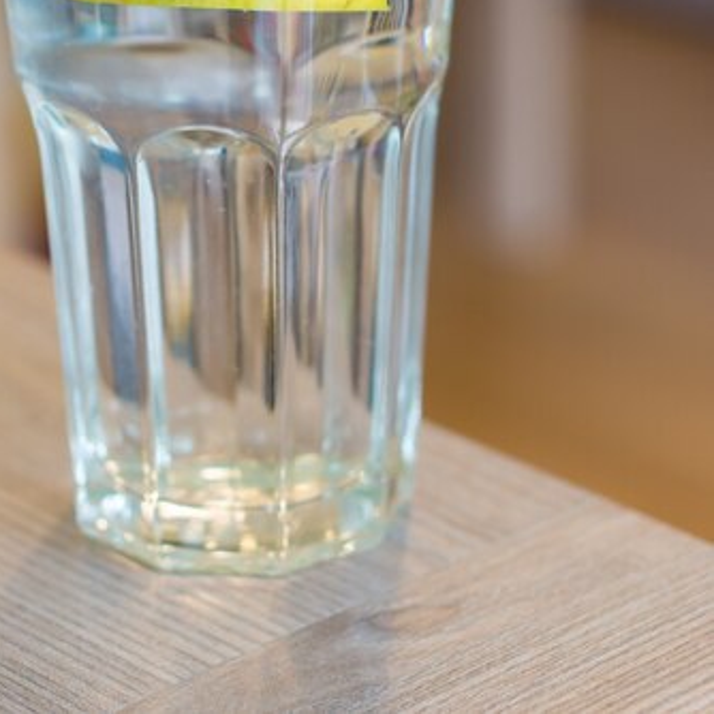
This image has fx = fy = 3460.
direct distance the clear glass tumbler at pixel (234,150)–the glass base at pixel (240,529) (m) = 0.071
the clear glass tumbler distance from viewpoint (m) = 0.641
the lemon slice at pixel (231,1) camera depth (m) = 0.615
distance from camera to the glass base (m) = 0.645
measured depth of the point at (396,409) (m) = 0.662
